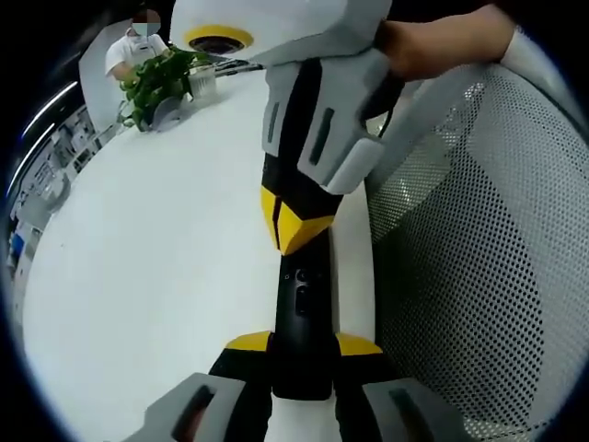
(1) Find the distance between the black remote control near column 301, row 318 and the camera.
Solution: Roughly 11.4 centimetres
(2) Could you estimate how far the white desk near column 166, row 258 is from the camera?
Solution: Roughly 15.6 centimetres
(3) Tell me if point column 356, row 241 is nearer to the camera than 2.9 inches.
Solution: No
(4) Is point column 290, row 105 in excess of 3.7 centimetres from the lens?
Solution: Yes
